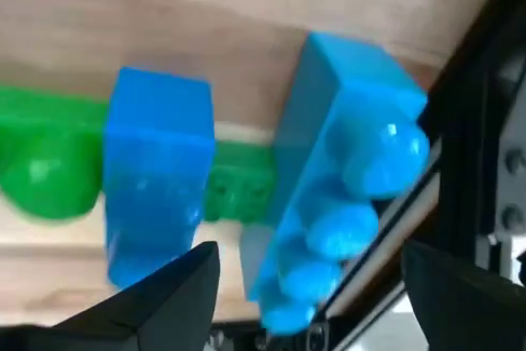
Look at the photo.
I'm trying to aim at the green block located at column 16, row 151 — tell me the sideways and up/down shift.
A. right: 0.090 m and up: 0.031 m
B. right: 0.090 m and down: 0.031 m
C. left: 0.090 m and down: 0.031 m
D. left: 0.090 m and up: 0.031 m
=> D
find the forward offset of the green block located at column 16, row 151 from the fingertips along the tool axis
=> 0.006 m.
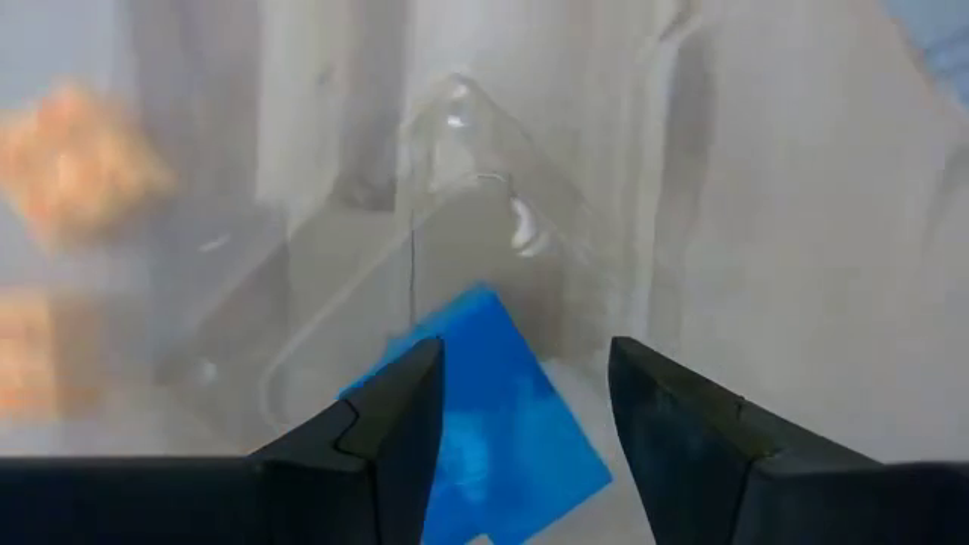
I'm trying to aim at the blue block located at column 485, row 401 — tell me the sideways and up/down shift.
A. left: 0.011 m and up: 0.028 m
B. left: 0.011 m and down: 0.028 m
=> B
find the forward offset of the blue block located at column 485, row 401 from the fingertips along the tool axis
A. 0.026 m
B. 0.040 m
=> A
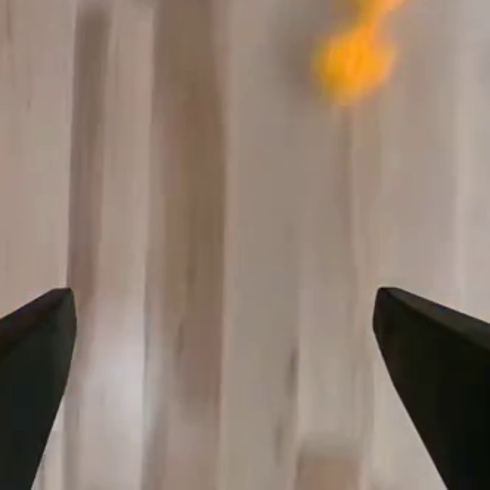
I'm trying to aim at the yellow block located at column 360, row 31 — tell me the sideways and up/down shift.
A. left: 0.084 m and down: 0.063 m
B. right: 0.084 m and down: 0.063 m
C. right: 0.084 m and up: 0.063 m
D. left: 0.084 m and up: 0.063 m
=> C
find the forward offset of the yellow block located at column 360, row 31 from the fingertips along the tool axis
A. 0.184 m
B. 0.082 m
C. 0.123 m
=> A
